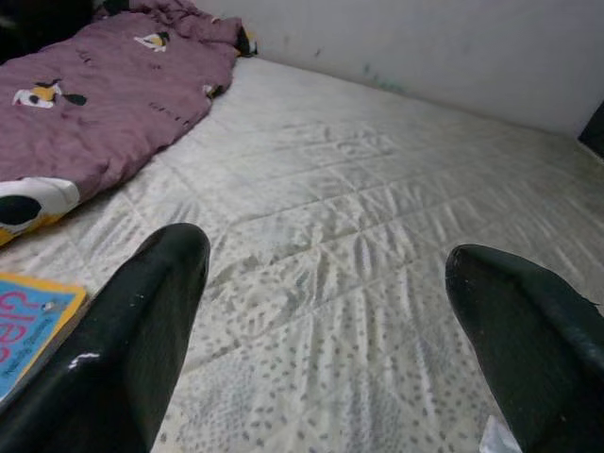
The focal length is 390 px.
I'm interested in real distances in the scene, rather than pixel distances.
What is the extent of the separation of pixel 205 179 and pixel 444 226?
1.521 ft

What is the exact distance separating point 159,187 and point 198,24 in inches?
35.62

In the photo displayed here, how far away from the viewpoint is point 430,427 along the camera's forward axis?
0.397 meters

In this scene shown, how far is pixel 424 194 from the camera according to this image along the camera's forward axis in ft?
2.704

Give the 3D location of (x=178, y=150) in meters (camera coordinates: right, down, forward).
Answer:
(-0.246, -0.146, 0.747)

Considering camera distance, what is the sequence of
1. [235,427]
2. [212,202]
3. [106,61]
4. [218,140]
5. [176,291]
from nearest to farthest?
1. [176,291]
2. [235,427]
3. [212,202]
4. [218,140]
5. [106,61]

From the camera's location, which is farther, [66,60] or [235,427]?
[66,60]

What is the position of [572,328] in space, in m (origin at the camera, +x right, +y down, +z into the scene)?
(0.043, 0.017, 0.061)

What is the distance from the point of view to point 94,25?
1146 millimetres

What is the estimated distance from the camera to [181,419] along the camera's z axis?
35.2 cm

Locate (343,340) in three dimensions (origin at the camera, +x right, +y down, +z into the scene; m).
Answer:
(0.047, 0.140, 0.463)

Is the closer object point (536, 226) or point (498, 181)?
point (536, 226)

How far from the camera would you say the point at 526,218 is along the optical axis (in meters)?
0.853

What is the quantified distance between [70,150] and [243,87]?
24.21 inches

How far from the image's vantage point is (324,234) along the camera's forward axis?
62.9 centimetres

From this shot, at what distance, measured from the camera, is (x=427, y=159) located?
997mm

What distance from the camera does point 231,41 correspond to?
1272 millimetres

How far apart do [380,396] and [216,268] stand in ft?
0.855

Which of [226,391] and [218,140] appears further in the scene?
[218,140]

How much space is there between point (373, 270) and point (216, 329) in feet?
0.842

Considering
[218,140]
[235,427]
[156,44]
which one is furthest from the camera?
[156,44]

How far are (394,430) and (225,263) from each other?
292 millimetres

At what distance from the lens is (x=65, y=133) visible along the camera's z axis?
64.8 cm
